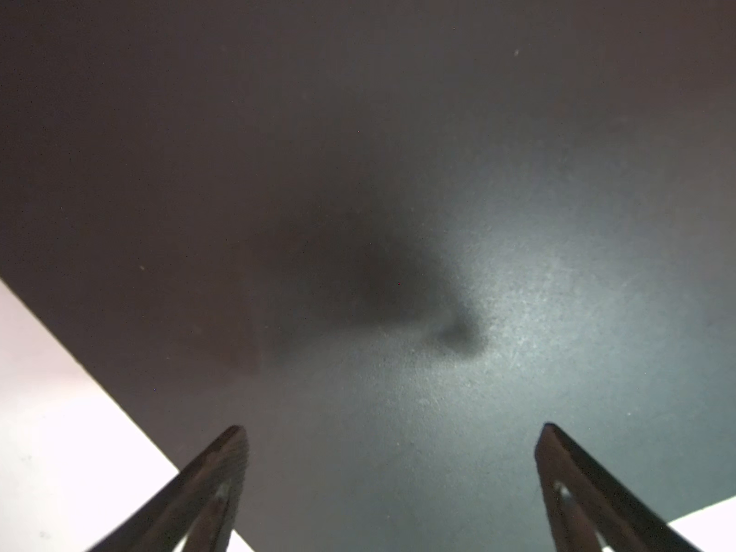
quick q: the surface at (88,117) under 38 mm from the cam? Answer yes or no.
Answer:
No.
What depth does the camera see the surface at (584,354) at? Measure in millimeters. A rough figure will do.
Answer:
117
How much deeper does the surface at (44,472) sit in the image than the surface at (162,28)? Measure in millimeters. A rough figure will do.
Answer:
45
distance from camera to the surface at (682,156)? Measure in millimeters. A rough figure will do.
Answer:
94
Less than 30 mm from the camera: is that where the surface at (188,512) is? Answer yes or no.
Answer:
No.
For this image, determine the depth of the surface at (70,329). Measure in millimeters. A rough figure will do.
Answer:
107
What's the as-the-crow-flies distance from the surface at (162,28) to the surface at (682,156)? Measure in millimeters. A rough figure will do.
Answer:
157
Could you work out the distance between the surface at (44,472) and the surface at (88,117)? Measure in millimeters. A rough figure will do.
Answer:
125
